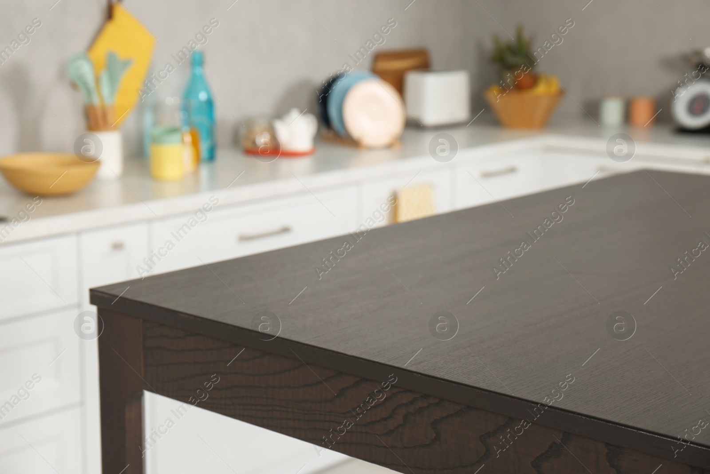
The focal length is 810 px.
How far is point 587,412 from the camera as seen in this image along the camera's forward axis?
0.58 meters

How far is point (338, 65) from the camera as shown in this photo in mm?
3129

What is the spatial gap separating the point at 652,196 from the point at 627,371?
0.84m

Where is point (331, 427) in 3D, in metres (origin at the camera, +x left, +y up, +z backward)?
(0.02, -0.17, -0.71)

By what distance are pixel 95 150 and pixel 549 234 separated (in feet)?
4.71

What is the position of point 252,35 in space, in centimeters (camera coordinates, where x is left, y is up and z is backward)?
(36, 70, -281)

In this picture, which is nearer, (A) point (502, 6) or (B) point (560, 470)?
(B) point (560, 470)

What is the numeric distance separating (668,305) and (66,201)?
144cm

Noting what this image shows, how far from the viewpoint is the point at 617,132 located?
320cm

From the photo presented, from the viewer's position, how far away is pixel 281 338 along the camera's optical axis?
722mm

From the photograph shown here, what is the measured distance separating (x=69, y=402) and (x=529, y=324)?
1296 millimetres

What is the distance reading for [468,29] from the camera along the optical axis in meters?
3.69

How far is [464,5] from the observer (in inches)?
143

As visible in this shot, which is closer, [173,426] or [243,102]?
[173,426]

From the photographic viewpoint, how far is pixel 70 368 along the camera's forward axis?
1.77 m

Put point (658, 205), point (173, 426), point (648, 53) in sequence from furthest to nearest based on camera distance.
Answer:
point (648, 53) → point (173, 426) → point (658, 205)

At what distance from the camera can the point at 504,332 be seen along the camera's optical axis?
0.76 m

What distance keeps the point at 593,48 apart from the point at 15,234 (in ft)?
9.27

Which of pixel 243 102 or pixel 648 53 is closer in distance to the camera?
pixel 243 102

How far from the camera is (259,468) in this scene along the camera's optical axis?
6.76 ft

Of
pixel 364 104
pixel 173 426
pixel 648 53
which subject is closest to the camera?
pixel 173 426

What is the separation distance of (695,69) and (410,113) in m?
1.21

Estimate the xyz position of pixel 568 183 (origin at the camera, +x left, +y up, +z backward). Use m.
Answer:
(-0.79, 0.20, -3.00)
